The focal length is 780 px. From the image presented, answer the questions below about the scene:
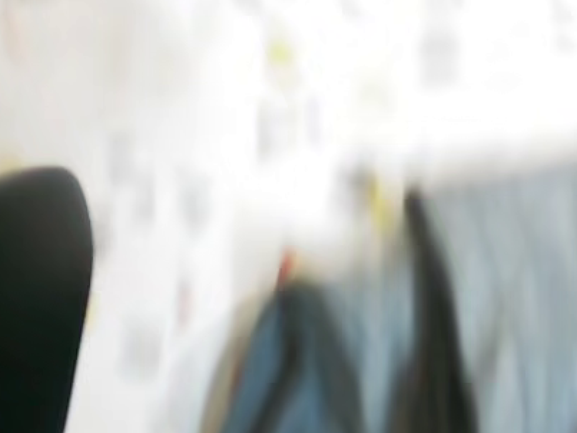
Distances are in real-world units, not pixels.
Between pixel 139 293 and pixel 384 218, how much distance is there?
0.217ft

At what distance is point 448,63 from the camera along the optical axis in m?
0.214

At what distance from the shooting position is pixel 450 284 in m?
0.207

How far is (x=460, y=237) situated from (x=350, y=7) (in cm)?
6.8

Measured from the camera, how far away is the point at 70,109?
0.201 meters

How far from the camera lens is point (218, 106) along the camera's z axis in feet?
0.674

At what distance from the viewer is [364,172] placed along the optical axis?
8.18 inches

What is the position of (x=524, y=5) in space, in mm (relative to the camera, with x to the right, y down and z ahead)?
(67, -59, 218)

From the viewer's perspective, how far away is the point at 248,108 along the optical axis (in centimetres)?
20.6

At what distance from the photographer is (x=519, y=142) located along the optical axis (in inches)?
8.42

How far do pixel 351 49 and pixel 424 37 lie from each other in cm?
2.1

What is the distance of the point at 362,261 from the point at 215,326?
4.2 centimetres

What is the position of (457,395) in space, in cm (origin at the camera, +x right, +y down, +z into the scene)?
(4.6, 4.8, 20.4)

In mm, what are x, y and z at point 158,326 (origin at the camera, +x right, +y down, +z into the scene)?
(-32, 28, 197)

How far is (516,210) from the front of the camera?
21.2 centimetres

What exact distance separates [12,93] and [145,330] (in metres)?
0.066

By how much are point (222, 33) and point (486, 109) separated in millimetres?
74

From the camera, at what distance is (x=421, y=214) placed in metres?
0.208
